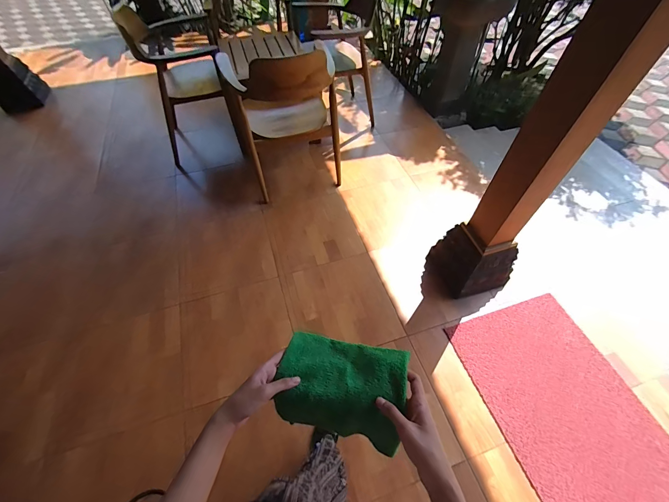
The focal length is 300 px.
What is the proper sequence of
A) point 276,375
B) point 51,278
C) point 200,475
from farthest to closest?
1. point 51,278
2. point 276,375
3. point 200,475

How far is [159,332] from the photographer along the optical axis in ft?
4.40

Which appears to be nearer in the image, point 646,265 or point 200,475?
point 200,475

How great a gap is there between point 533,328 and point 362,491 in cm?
99.5

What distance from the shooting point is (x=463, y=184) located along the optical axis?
6.209 feet

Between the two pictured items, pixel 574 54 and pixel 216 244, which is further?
pixel 216 244

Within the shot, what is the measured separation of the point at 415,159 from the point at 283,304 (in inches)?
52.81

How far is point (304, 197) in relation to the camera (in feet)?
6.20

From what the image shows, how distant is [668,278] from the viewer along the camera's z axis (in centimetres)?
160.9

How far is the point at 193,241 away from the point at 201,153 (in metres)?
0.77

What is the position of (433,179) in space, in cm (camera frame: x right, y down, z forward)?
(63.7, -46.3, 194.7)

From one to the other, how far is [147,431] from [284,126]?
5.087ft

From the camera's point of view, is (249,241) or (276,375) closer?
(276,375)

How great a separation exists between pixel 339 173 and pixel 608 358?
162.4 cm

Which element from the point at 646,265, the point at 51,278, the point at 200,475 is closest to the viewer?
the point at 200,475

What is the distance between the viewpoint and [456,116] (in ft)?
7.98

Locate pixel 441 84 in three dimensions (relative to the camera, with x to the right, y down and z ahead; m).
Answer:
(0.803, -1.257, 2.273)

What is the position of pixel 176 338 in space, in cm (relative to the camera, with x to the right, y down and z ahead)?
(-69.6, 38.5, 132.3)

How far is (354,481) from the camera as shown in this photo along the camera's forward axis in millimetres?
1083

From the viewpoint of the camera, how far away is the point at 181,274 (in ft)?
5.12

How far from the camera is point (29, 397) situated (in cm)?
110.1

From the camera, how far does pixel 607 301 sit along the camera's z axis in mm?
1658

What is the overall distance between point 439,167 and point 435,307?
1023 millimetres
